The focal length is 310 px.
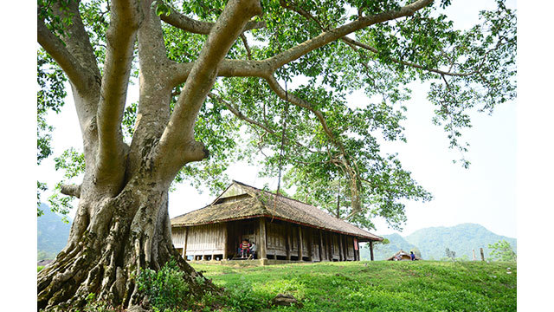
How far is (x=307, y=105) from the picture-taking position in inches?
334

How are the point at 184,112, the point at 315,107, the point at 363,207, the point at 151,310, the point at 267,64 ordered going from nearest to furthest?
the point at 151,310, the point at 184,112, the point at 267,64, the point at 315,107, the point at 363,207

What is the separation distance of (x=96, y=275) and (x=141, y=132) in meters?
2.82

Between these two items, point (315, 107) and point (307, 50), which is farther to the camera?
point (315, 107)

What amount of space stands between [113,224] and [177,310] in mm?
1988

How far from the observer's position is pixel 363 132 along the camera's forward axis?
35.0ft

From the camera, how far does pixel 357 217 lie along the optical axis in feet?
113

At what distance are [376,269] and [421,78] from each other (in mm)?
7223

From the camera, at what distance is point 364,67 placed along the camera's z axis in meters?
11.4

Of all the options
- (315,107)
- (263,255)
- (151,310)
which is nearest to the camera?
(151,310)

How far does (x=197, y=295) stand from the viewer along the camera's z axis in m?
5.09

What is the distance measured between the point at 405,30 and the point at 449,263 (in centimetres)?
1028

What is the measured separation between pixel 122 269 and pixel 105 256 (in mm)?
365

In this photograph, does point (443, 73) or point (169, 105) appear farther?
point (443, 73)

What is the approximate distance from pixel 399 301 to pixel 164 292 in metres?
4.77

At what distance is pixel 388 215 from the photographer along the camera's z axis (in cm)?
3039

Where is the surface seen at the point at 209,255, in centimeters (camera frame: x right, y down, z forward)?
(-399, 590, 1850)

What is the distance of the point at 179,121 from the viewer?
5.28 metres

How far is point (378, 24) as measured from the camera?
8.60 meters

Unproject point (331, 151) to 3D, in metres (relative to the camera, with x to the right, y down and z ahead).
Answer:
(1.80, -0.16, 10.33)

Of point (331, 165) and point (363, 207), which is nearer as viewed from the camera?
point (331, 165)

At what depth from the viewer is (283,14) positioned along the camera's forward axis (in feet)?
28.5

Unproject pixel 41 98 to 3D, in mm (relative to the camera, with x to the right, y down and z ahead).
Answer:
(-7150, -1745, 9422)
